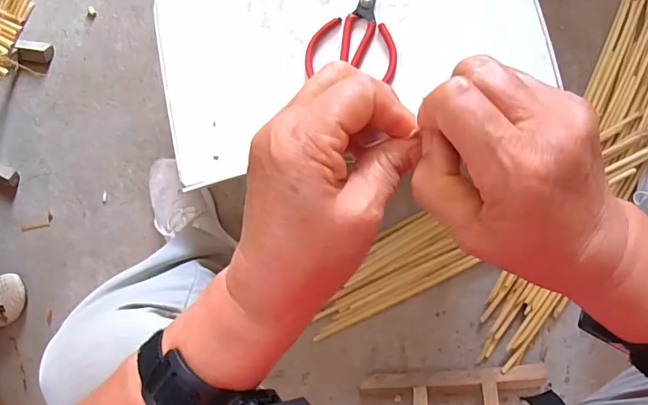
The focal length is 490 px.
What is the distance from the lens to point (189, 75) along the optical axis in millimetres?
505

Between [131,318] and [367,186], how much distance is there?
0.714ft

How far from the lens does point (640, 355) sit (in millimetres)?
205

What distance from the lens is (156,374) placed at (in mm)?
220

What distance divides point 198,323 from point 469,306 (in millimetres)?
555

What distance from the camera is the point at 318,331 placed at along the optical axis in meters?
0.719

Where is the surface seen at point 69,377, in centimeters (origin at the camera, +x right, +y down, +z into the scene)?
(-17.3, 11.0, 27.7)

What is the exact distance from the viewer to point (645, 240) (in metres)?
0.191

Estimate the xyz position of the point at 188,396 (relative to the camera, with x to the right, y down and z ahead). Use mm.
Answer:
(-66, 90, 211)

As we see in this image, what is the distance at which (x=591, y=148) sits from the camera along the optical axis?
17.2 centimetres

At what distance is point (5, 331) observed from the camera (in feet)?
2.796

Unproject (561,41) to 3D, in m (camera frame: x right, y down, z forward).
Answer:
(0.371, -0.270, 0.681)

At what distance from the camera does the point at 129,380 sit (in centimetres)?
22.8

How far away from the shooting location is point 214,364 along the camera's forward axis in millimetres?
213
